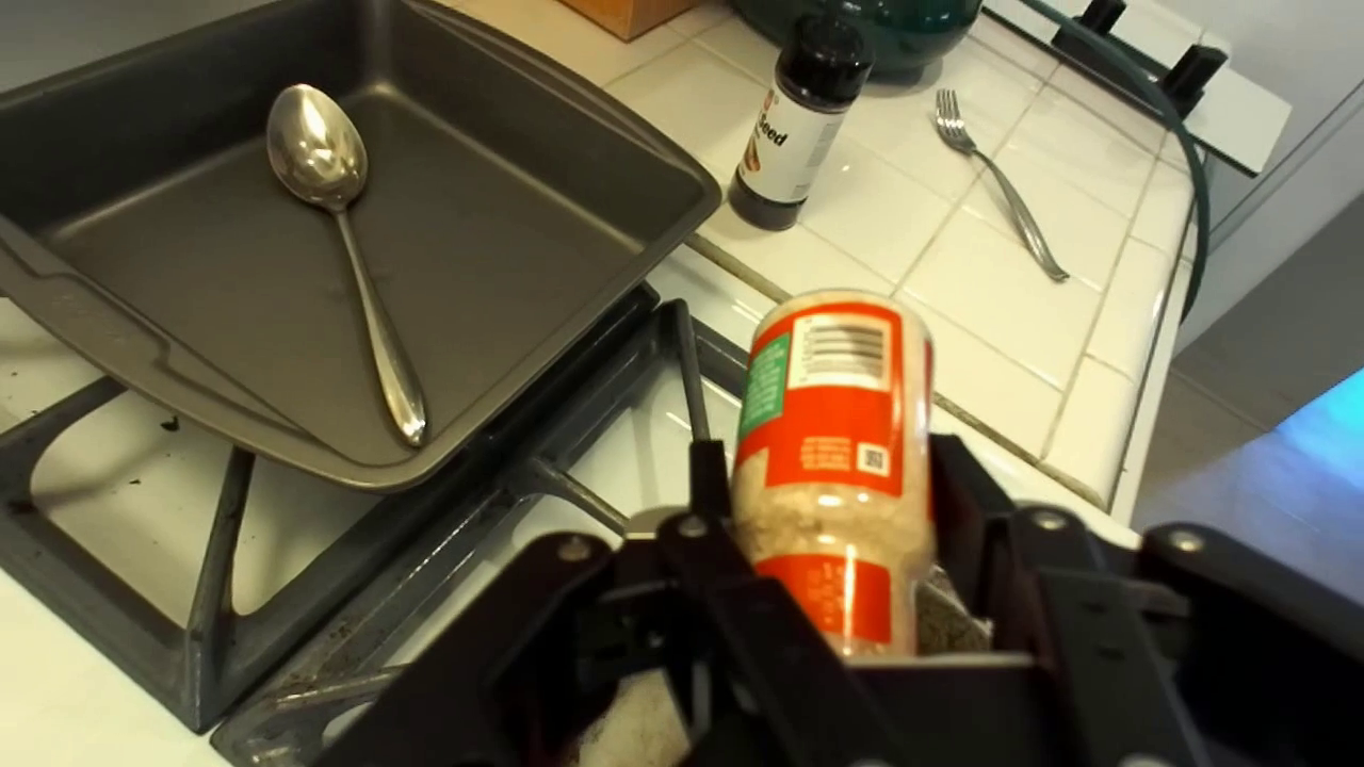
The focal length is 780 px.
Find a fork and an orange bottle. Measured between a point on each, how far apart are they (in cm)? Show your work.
Fork: at (1008, 193), depth ~ 53.8 cm
Orange bottle: at (830, 426), depth ~ 14.6 cm
Offset in the image plane ~ 24.0 cm
Depth offset = 53.8 - 14.6 = 39.2 cm
Distance = sqrt(offset in the image plane**2 + depth offset**2) = sqrt(24.0**2 + 39.2**2) = 46.0 cm
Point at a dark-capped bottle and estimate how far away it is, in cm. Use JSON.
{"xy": [794, 134], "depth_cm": 40.7}
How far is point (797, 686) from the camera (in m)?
0.082
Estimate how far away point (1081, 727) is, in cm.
7.6
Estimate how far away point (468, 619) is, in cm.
10.1
